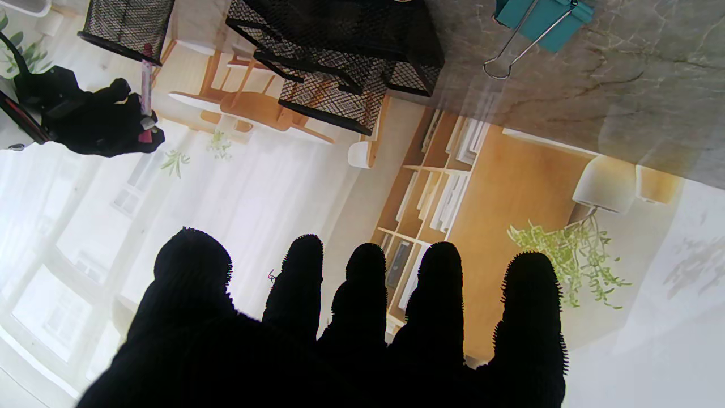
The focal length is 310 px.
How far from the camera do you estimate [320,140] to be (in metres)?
0.560

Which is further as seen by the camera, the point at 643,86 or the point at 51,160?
the point at 51,160

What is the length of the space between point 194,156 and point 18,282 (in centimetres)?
49.7

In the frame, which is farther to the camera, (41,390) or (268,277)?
(41,390)

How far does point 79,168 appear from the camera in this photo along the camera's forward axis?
2.266 feet

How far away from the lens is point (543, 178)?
0.477 meters

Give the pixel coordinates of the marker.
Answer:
(146, 85)

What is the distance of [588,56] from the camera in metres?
0.233

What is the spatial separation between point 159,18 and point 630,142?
61.2cm

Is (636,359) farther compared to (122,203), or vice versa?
(122,203)

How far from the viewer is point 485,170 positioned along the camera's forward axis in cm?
49.4

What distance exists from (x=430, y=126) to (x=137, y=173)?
603 mm

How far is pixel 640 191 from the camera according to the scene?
1.441 ft

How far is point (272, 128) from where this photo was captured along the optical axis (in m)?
0.581

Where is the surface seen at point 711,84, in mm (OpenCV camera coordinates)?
(251, -87, 211)

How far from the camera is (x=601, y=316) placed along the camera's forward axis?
447 millimetres

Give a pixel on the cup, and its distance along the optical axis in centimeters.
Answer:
(128, 26), 37.2 centimeters

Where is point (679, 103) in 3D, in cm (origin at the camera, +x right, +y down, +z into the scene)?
(26.9, -8.6, 25.0)

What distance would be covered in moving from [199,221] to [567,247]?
24.57 inches
